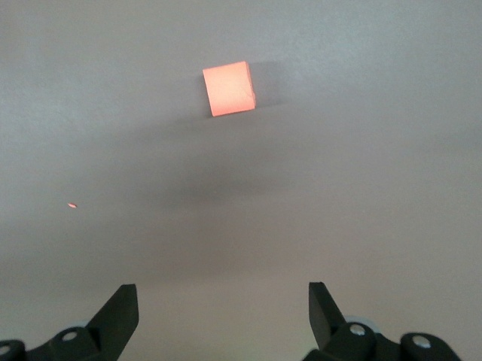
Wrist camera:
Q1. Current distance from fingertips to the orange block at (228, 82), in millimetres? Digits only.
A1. 304

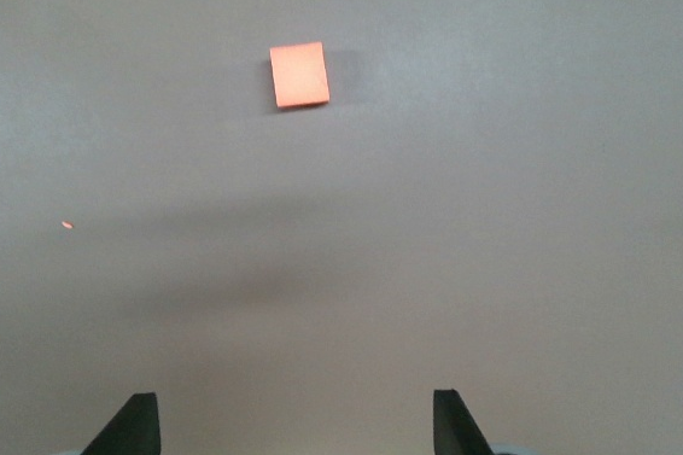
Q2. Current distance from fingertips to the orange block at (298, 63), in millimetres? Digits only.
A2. 434

